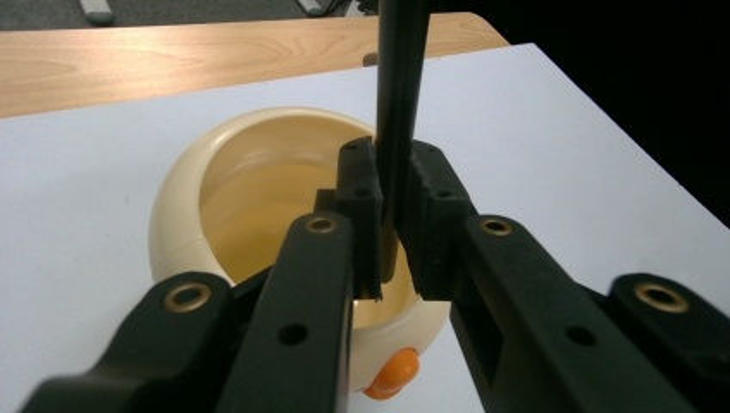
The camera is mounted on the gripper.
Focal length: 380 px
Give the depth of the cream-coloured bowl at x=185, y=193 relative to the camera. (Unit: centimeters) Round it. Approximately 10 cm
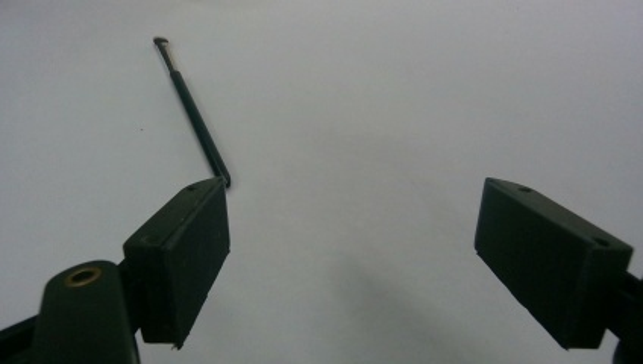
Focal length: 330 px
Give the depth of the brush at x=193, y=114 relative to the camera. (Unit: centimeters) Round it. Approximately 20 cm
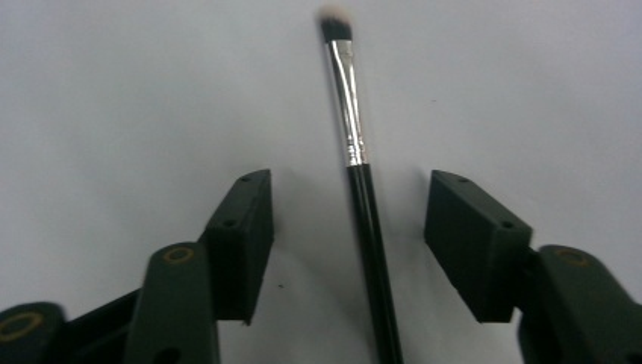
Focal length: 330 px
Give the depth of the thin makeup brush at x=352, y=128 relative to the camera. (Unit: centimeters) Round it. Approximately 11 cm
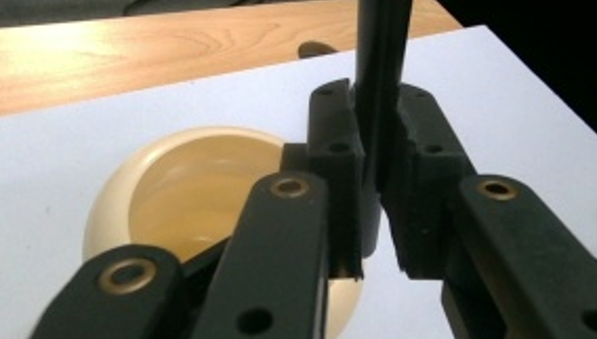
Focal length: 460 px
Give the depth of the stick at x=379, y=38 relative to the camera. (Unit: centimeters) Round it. Approximately 9 cm
